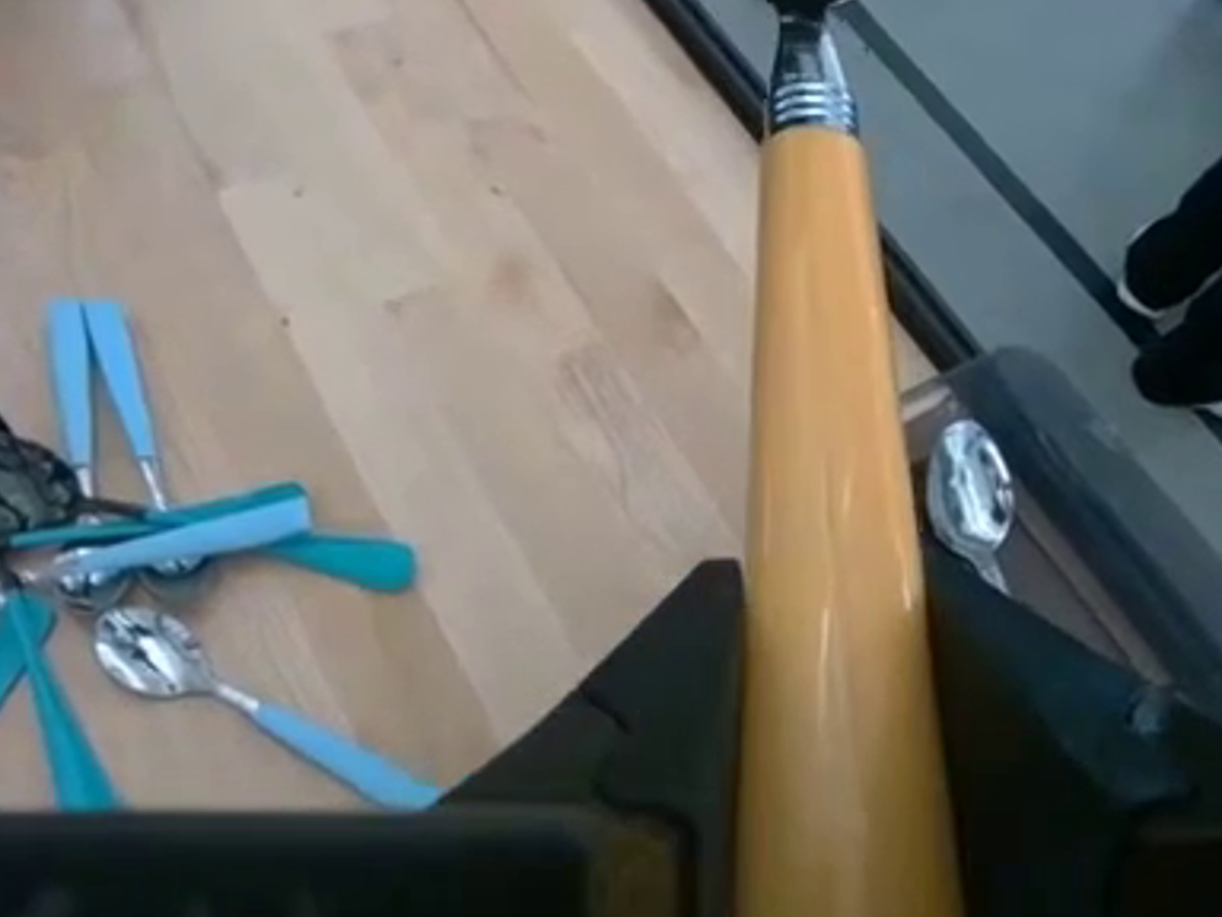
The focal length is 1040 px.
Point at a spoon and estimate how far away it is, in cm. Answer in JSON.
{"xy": [147, 651], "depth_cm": 39.7}
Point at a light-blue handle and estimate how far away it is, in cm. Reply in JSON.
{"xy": [62, 316], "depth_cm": 46.2}
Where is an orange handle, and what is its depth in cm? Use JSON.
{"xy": [848, 851], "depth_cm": 7.8}
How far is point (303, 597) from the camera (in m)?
0.43
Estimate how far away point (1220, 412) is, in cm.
182.4
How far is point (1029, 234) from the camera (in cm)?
197.6
